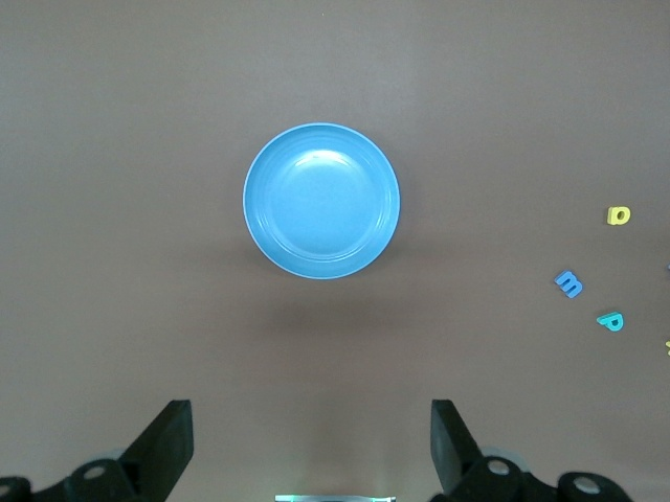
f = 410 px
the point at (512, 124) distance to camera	51.2 cm.
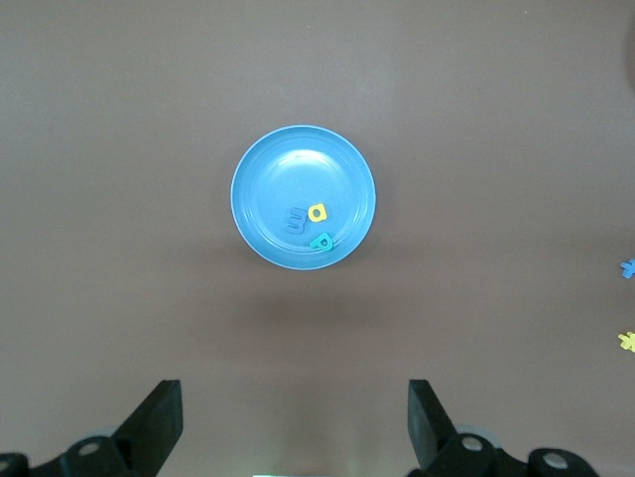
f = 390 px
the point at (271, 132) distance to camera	50.2 cm.
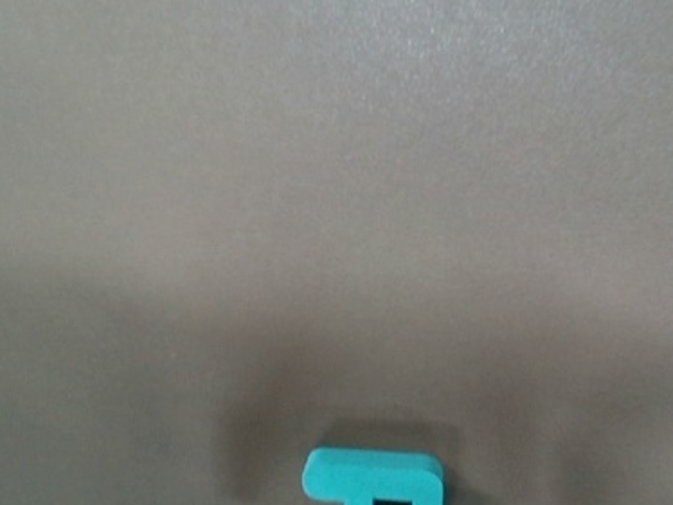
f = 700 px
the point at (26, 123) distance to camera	15.9 cm.
